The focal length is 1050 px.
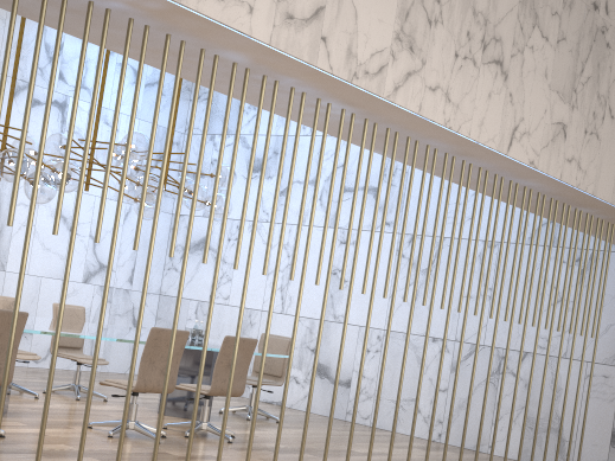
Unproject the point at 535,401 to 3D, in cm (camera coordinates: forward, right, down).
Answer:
(1234, 259, 196)

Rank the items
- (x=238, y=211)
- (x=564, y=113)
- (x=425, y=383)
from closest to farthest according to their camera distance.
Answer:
(x=564, y=113) → (x=425, y=383) → (x=238, y=211)

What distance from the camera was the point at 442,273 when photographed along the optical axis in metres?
13.3

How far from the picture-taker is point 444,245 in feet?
43.6

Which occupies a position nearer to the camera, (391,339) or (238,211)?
(391,339)

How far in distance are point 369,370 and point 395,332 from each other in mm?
610

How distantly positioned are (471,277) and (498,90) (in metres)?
1.30

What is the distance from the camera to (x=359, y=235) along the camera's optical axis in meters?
6.12

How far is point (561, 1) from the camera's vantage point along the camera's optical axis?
739 centimetres

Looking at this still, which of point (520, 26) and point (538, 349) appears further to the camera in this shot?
point (538, 349)

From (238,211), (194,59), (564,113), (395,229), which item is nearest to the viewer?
(194,59)

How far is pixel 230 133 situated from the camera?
15.6 m

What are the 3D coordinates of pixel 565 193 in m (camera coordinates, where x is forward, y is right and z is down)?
(8.25, 1.94, -0.27)

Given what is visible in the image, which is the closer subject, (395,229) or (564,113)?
(395,229)

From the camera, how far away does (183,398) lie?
11.1m

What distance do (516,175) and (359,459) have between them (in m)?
3.65

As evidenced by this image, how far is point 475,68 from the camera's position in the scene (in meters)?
6.51

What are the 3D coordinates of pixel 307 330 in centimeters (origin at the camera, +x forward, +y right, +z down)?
(1428, 0, 135)

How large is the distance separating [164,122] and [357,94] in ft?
34.0

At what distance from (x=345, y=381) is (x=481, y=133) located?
25.1ft

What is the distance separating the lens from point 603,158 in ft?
27.0

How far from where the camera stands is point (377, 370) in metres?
13.6

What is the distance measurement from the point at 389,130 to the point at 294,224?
8.45 meters
